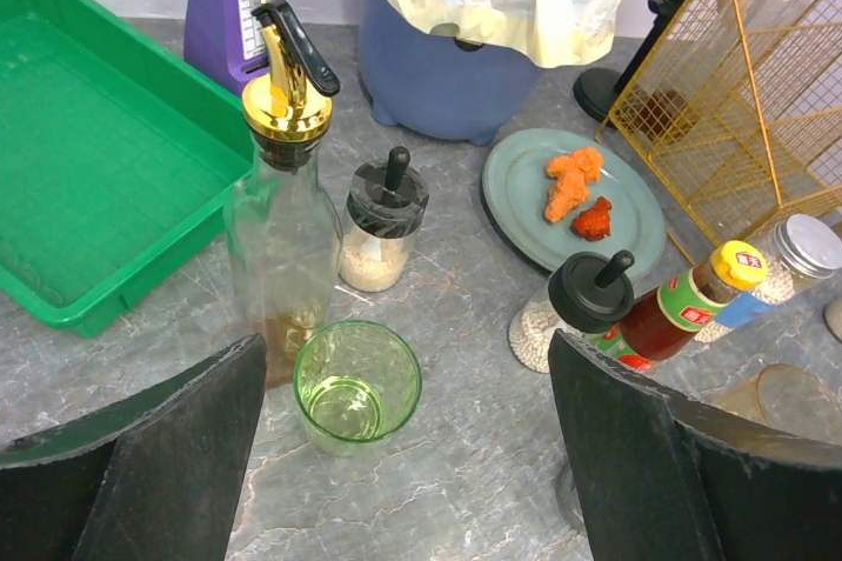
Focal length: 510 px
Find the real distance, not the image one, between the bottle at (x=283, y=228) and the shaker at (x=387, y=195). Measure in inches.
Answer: 6.0
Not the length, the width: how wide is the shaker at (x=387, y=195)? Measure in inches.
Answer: 2.2
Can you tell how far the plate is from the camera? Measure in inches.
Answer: 22.5
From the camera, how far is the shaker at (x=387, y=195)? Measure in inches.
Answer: 15.1
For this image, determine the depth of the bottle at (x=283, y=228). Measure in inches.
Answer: 9.6
